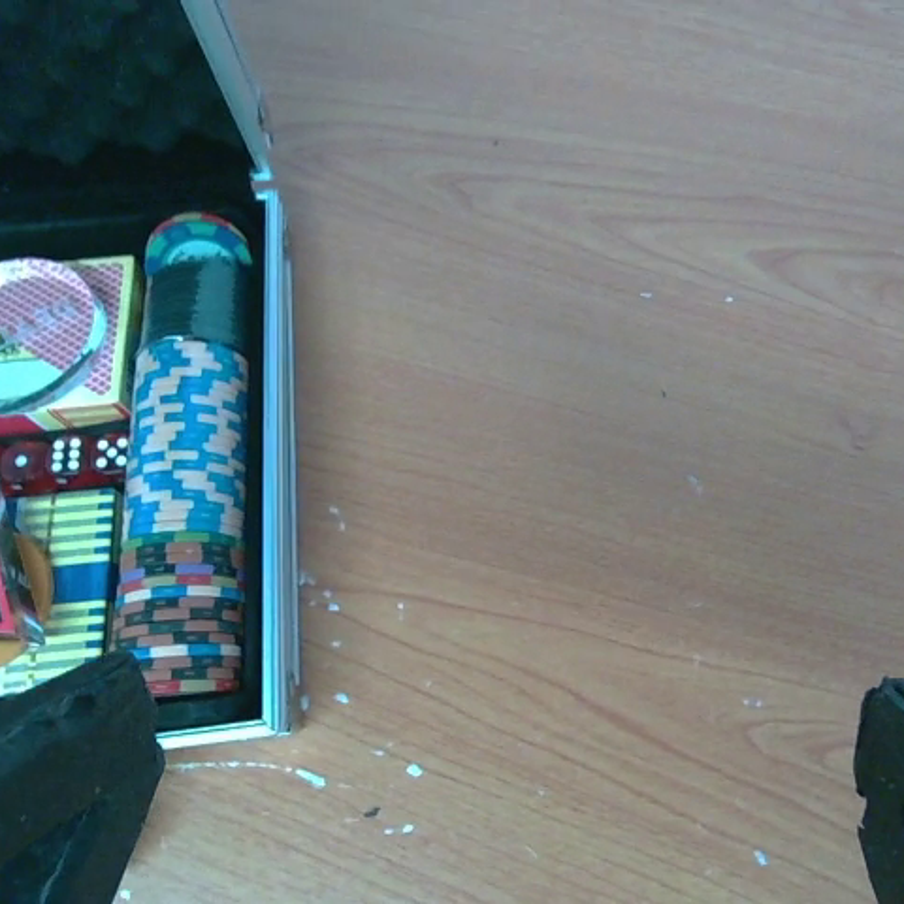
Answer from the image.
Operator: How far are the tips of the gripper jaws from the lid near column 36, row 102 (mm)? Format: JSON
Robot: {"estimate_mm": 273}
